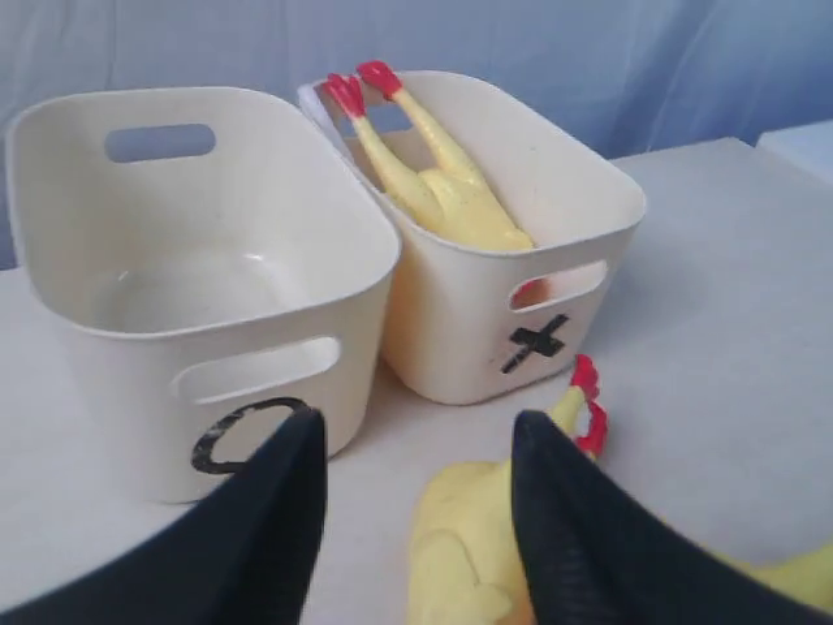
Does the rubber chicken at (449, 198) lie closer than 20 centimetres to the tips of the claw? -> nope
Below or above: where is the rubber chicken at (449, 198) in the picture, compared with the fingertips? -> above
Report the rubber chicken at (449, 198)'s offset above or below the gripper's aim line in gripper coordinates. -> 3.9 centimetres down
